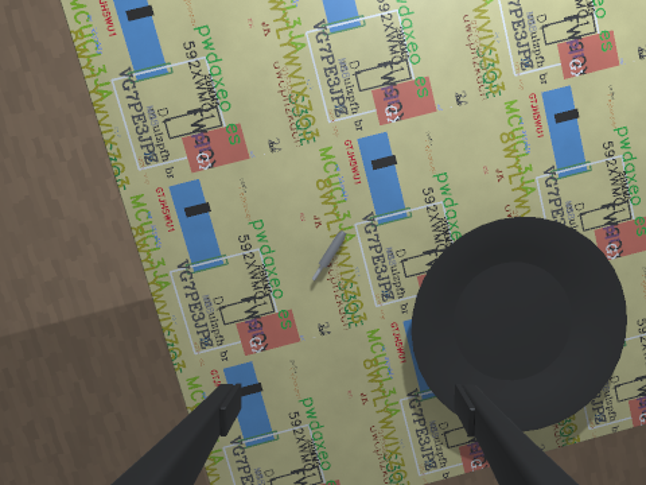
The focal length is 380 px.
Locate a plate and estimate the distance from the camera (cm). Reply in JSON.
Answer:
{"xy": [521, 319], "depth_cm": 38.5}

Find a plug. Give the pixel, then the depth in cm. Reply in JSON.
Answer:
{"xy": [330, 252], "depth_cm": 38.6}

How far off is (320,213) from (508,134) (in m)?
0.212

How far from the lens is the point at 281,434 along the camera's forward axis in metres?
0.414

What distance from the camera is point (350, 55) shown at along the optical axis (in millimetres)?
379

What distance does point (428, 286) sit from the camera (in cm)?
37.3

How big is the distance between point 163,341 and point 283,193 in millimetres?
1206

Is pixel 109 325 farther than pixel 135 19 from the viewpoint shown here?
Yes

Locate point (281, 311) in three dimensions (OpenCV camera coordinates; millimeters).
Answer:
(-42, 73, 404)

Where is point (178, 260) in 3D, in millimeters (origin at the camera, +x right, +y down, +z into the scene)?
(-147, 19, 406)

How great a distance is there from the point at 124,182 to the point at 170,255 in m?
0.085

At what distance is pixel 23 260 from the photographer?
141.0 centimetres

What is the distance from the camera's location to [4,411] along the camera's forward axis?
145.8 centimetres

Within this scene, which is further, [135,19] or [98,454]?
[98,454]

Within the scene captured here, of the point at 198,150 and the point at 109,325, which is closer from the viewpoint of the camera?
the point at 198,150

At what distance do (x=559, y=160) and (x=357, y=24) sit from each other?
9.89 inches

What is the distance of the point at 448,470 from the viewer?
0.407 m

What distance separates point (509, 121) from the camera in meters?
0.374

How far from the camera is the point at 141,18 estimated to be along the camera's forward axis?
1.275 feet
